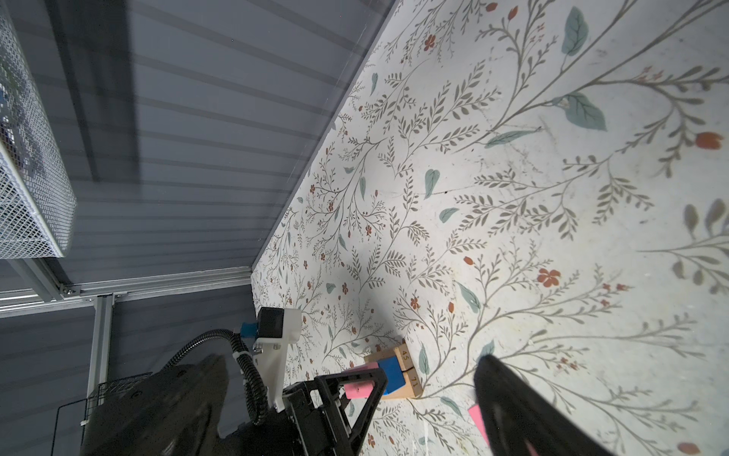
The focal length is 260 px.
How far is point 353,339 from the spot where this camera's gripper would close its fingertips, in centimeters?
32.7

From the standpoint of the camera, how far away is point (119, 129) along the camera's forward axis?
371 mm

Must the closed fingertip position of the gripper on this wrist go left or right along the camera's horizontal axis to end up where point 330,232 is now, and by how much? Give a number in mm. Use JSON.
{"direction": "left", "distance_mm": 36}

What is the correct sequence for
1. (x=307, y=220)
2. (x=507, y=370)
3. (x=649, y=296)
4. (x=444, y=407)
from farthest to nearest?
(x=307, y=220), (x=444, y=407), (x=649, y=296), (x=507, y=370)

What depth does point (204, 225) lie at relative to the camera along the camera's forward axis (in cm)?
63.0

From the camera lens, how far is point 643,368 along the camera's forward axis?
6.19 inches

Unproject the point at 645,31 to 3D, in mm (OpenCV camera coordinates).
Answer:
(180, -109, 156)

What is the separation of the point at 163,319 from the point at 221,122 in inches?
24.55

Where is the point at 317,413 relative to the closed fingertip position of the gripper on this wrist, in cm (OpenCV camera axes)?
(-2.9, 10.4, 12.6)

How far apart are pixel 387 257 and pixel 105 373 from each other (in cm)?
75.6

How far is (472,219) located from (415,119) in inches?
5.05

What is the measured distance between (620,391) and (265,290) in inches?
28.14

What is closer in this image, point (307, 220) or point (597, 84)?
point (597, 84)

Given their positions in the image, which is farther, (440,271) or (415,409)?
(415,409)

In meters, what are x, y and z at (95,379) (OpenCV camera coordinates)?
(-0.601, 0.346, 0.599)

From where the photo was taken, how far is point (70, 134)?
35.5 centimetres

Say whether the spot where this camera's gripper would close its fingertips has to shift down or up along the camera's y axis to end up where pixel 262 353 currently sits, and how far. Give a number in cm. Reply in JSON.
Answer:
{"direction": "down", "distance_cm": 7.1}

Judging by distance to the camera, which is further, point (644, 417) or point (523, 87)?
point (523, 87)

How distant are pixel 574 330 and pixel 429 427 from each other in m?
0.19

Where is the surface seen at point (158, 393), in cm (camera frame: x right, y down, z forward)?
(-13.6, 11.3, 17.9)

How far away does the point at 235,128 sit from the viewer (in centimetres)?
43.4

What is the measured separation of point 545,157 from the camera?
0.648ft

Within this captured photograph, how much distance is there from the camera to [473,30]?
24.2 cm

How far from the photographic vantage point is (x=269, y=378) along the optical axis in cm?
25.1

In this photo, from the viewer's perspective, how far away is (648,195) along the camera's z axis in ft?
0.51

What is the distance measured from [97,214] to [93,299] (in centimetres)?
33.0

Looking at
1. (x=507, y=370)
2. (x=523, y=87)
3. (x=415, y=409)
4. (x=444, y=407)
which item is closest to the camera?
(x=507, y=370)
